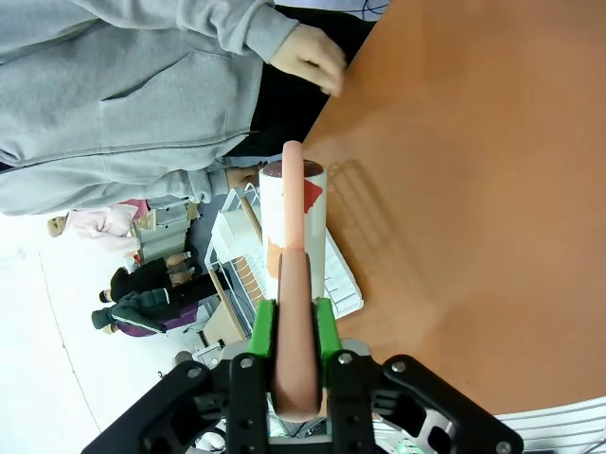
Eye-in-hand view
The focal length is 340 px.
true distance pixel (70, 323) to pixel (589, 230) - 5688 millimetres
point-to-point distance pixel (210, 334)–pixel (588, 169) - 2653 millimetres
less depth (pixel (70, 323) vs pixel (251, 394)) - Pixel (251, 394)
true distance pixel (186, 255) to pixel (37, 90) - 5089 millimetres
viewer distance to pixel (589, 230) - 274 millimetres
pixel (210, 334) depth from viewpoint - 2558 millimetres
